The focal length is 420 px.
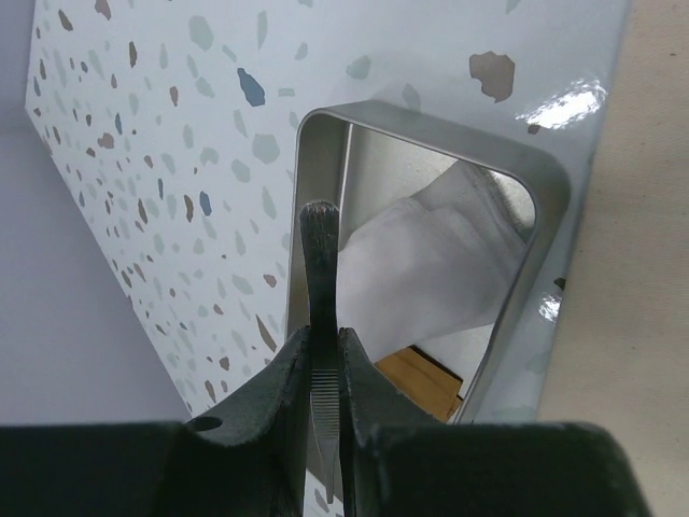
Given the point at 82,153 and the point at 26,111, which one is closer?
the point at 82,153

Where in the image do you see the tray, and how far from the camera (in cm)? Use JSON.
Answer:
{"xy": [421, 139], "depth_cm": 12.1}

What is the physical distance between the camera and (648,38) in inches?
3.89

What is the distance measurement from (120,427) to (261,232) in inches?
7.98

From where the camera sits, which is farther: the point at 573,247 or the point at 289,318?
the point at 289,318

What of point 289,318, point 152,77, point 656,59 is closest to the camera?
point 656,59

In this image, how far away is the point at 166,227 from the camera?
30.5 cm

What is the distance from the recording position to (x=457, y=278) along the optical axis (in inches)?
5.80

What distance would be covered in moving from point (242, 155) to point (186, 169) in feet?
0.198

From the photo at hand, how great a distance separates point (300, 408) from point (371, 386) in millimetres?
25

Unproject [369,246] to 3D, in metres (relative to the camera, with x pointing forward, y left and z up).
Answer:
(0.167, -0.007, 0.006)

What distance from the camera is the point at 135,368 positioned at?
0.448 m

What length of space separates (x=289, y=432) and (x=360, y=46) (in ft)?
0.432

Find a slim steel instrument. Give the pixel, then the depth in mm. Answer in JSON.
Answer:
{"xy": [320, 249], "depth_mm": 108}

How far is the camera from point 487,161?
110 millimetres

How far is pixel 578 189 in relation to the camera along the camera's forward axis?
0.122m

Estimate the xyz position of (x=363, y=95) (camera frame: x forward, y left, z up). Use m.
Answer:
(0.158, -0.004, 0.063)

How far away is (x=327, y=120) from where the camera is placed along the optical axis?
15.2 cm

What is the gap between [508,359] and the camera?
0.523 feet
